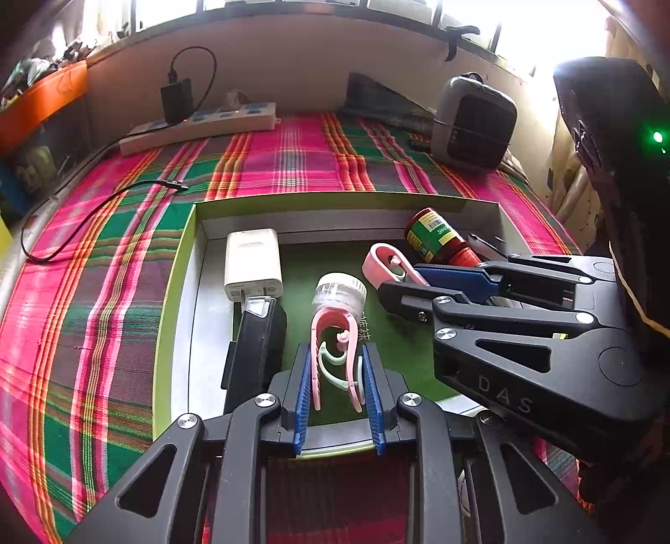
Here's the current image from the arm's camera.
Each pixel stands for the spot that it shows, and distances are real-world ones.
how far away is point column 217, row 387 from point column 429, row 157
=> 362 millimetres
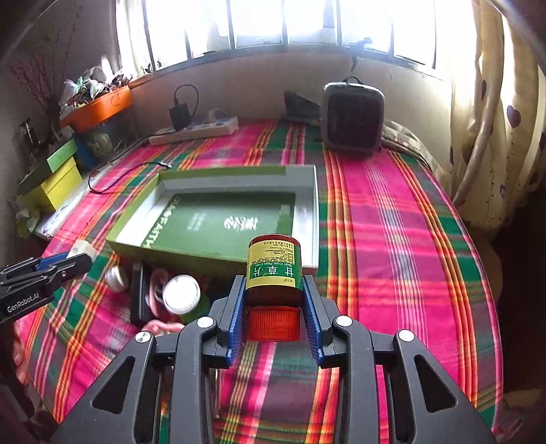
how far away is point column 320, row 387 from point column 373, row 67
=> 618 millimetres
